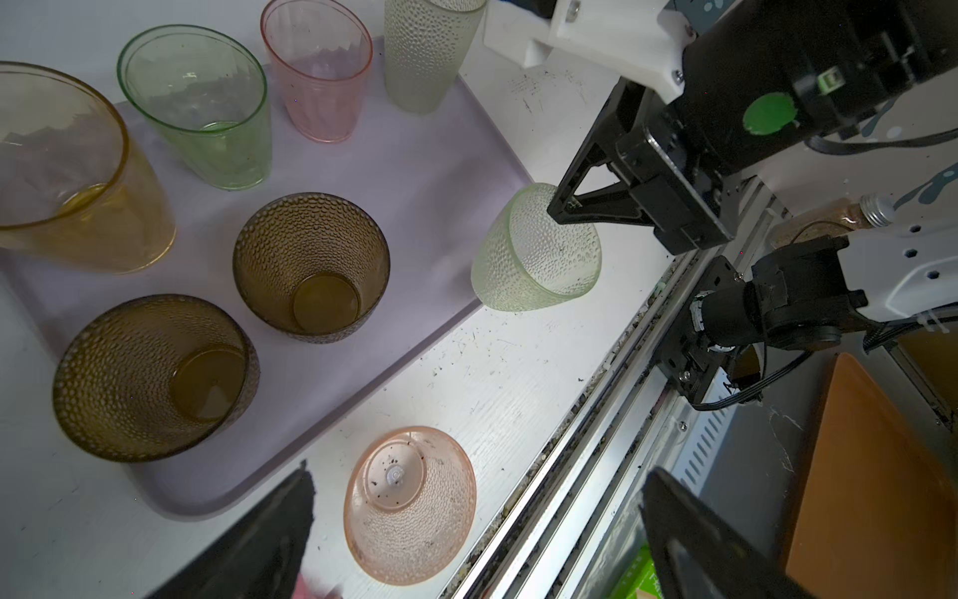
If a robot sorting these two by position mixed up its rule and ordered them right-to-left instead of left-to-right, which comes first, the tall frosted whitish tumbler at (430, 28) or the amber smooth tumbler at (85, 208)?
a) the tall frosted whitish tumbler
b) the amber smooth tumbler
a
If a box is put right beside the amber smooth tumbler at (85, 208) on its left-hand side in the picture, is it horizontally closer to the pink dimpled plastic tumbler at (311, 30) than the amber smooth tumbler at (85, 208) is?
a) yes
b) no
b
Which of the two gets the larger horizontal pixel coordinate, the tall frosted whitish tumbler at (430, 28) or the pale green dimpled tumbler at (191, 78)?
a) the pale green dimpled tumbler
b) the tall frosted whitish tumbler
b
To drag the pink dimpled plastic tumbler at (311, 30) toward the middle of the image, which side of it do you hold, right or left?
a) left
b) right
b
